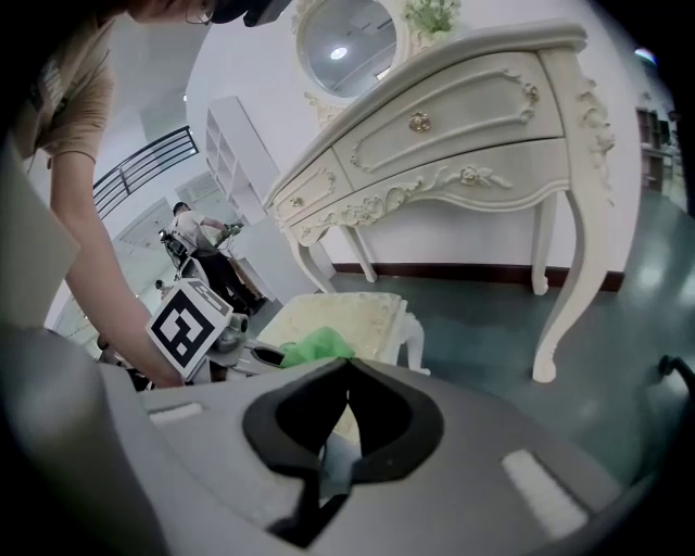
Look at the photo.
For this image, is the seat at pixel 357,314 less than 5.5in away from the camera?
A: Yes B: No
B
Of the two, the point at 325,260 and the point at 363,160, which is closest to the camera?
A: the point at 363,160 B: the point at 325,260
A
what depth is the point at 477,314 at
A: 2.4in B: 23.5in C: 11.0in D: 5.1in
B
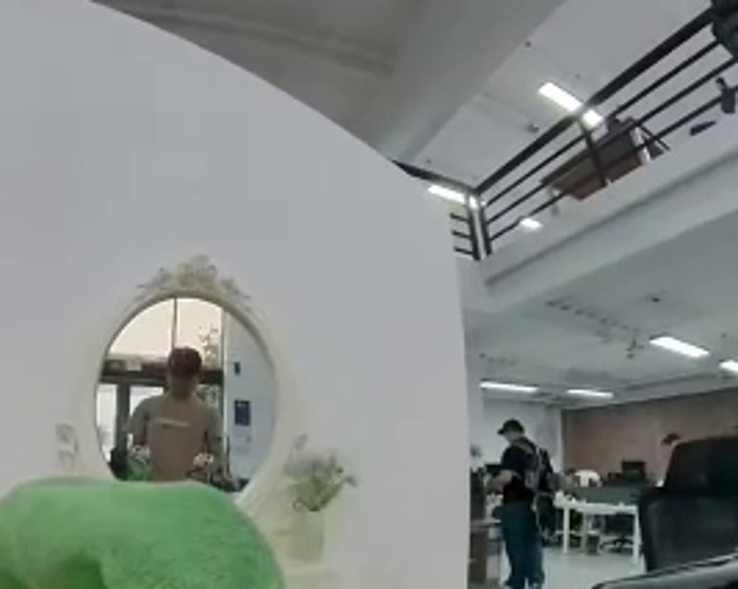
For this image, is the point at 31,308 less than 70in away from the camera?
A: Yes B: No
A
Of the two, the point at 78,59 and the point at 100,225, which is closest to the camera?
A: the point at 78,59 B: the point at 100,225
B
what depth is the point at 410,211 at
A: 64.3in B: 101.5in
A
